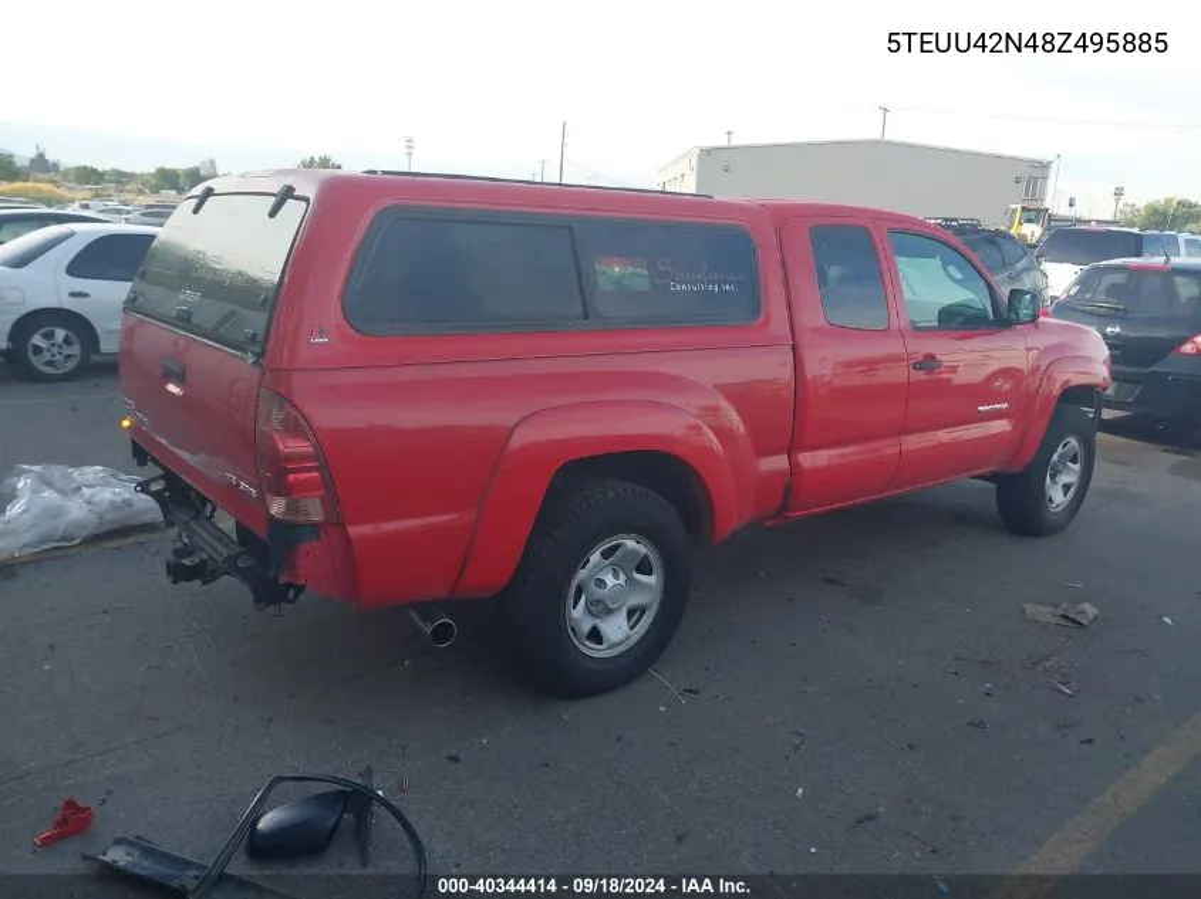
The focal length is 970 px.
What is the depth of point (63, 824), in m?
2.95
